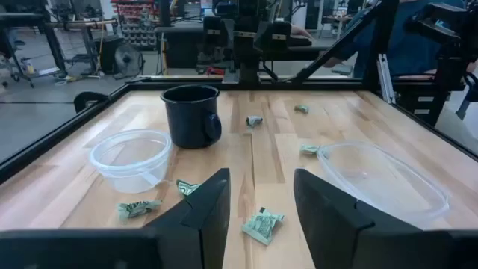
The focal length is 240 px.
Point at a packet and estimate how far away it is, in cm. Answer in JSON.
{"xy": [263, 223], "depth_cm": 26.0}
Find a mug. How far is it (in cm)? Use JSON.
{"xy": [191, 114], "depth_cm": 38.6}
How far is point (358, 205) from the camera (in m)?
0.070
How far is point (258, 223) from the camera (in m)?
0.260
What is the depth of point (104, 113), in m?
0.543
